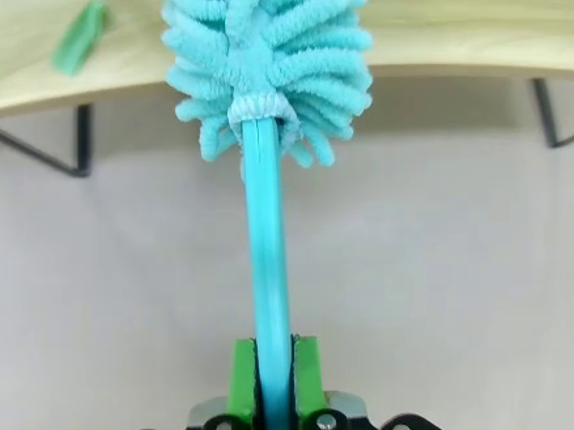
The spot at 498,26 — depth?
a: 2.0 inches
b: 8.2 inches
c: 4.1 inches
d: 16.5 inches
b
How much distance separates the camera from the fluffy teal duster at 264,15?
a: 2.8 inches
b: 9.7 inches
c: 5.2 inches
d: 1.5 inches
c
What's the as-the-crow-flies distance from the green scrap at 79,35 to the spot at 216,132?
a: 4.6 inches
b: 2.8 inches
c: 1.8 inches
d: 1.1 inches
a
